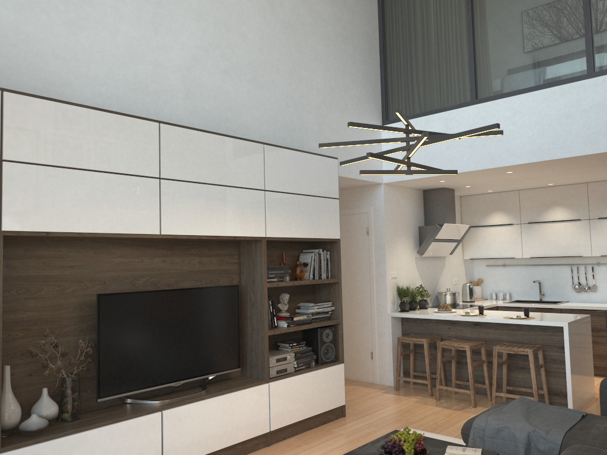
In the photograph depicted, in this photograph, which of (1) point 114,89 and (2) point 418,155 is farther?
(2) point 418,155

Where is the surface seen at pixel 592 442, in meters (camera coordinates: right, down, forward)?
(1.67, 1.24, 3.04)

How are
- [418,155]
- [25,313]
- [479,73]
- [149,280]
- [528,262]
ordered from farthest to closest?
[528,262], [418,155], [479,73], [149,280], [25,313]

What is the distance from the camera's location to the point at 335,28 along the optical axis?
19.1 ft

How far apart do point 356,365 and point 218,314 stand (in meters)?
2.88

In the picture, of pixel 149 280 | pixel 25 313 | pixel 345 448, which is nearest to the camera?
pixel 25 313

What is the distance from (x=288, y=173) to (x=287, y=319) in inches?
50.4

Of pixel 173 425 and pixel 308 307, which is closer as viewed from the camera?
pixel 173 425

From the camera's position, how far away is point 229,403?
3.95m

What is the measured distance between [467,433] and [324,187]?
2.45 metres

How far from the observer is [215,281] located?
4.34 meters

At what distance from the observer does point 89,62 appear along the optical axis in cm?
366

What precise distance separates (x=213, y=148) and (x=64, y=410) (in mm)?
2042

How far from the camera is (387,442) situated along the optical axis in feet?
10.3

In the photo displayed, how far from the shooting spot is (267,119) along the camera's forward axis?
493 centimetres

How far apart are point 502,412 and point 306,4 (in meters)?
4.26

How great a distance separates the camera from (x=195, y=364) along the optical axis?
157 inches

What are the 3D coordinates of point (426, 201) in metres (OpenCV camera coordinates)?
(1.64, -0.34, 7.01)

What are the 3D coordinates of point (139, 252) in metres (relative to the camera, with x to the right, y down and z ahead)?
(-1.20, 0.18, 3.84)

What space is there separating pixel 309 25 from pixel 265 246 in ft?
8.38

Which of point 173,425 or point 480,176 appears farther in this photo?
point 480,176

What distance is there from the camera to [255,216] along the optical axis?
4271 millimetres

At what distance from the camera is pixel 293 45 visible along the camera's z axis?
208 inches
